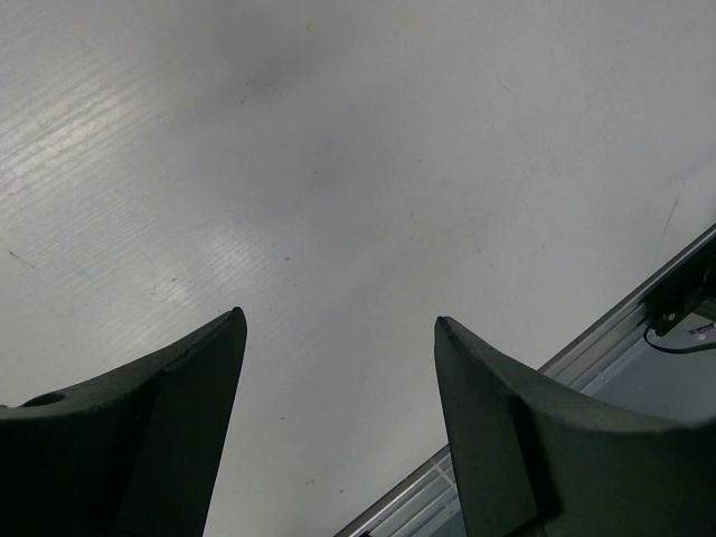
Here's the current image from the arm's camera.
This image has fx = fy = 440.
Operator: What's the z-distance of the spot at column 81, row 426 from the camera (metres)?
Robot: 0.062 meters
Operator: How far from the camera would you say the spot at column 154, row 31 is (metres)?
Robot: 0.243 meters
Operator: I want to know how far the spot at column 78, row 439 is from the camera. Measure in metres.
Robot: 0.062 meters
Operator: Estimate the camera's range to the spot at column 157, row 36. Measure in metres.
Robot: 0.244 meters
